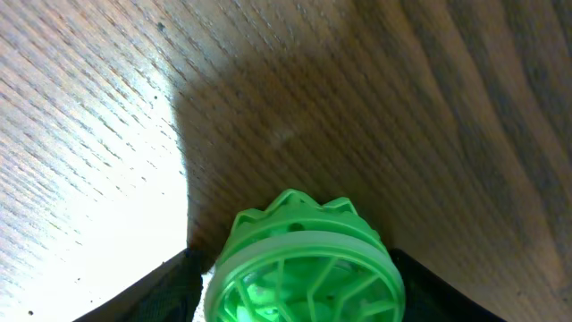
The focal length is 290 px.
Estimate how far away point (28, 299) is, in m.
0.10
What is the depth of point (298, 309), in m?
0.08
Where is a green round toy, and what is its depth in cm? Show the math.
Position in the image: (307, 269)
Opposite edges: (221, 255), (389, 255)
Size in the image = 389 - 221 = 168 px
Physical size ≈ 4.5 cm
Distance from the camera = focal length × physical size / size in the image = 290 × 4.5 / 168 = 7.8 cm
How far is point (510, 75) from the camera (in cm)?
7.2
